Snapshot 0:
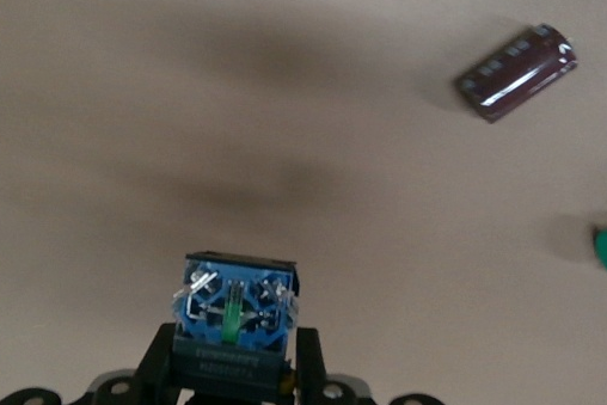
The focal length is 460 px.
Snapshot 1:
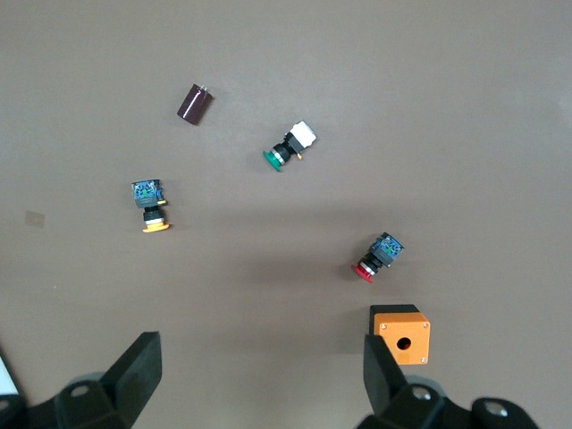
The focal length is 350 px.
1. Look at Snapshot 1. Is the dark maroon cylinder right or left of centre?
Left
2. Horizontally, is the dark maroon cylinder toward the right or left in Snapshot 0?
Right
